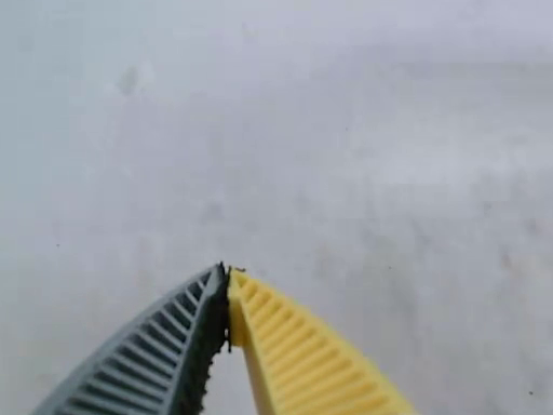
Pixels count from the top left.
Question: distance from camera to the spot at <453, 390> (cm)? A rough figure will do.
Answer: 17cm

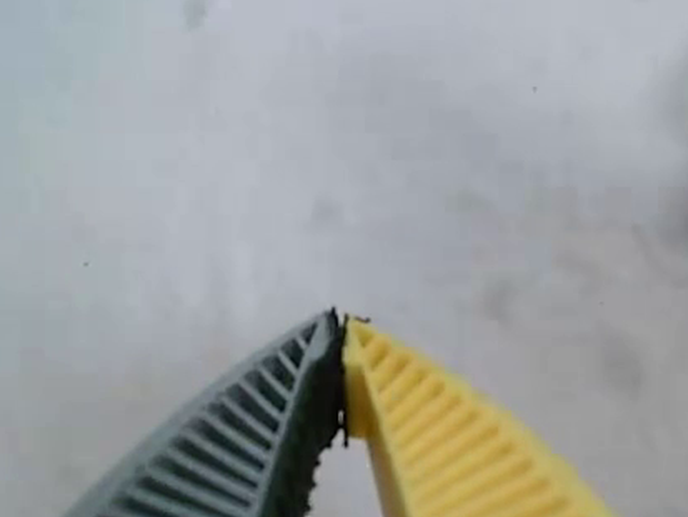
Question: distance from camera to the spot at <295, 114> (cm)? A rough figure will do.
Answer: 26cm

